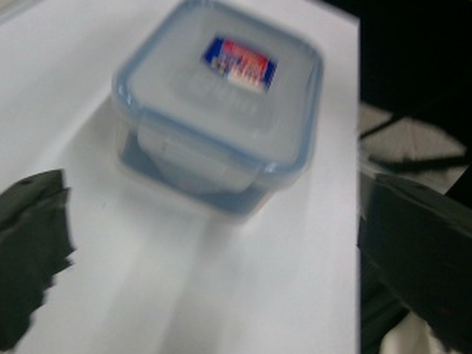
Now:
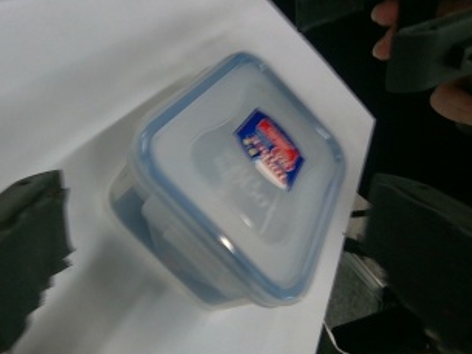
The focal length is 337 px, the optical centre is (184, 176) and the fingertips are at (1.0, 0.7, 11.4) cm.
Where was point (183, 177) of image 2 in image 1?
[163, 103]
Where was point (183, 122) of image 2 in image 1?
[150, 64]
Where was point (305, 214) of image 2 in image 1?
[290, 104]
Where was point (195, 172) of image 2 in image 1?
[174, 97]
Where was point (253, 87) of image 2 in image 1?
[207, 21]
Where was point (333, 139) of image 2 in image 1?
[300, 41]
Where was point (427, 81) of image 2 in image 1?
out of view
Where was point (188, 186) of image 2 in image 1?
[169, 109]
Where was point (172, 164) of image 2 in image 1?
[151, 96]
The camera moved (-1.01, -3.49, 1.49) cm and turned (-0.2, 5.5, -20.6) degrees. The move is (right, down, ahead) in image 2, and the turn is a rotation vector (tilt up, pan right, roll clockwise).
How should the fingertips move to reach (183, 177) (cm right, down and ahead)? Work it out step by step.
Match in image 1: (163, 103)
Lens distortion: small
Corrected for the turn = (163, 103) rotated by (0.2, -5.5, 20.6) degrees = (159, 93)
Parallax in y = 93 − 177 = -84 px
Pixels from centre = 93 − 176 = -83 px
Depth = (focal length × move down − pixels from centre × move ahead) ÷ parallax = (337 × (-3.49) − (-83) × 1.49) ÷ (-84) = (-1176.13 − (-123.67)) ÷ (-84) = -1052.46 ÷ (-84) = 12.5 cm
Right of the camera = (x − centre x) × depth ÷ focal length = (183 − 184) × 12.5 ÷ 337 = 0.0 cm
Down from the camera = (y − centre y) × depth ÷ focal length = (177 − 176) × 12.5 ÷ 337 = 0.0 cm
From the fingertips = (right, down, depth) − fingertips = (0.0, 0.0, 12.5) − (1.0, 0.7, 11.4) = (-1.0, -0.7, 1.1) cm
Between the fingers? maybe
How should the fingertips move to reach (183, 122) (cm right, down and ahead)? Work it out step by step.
Match in image 1: (150, 64)
Lens distortion: small
Corrected for the turn = (150, 64) rotated by (0.2, -5.5, 20.6) degrees = (160, 51)
Parallax in y = 51 − 122 = -71 px
Pixels from centre = 51 − 176 = -125 px
Depth = (focal length × move down − pixels from centre × move ahead) ÷ parallax = (337 × (-3.49) − (-125) × 1.49) ÷ (-71) = (-1176.13 − (-186.25)) ÷ (-71) = -989.88 ÷ (-71) = 13.9 cm
Right of the camera = (x − centre x) × depth ÷ focal length = (183 − 184) × 13.9 ÷ 337 = 0.0 cm
Down from the camera = (y − centre y) × depth ÷ focal length = (122 − 176) × 13.9 ÷ 337 = -2.2 cm
From the fingertips = (right, down, depth) − fingertips = (0.0, -2.2, 13.9) − (1.0, 0.7, 11.4) = (-1.0, -2.9, 2.5) cm
Between the fingers? no
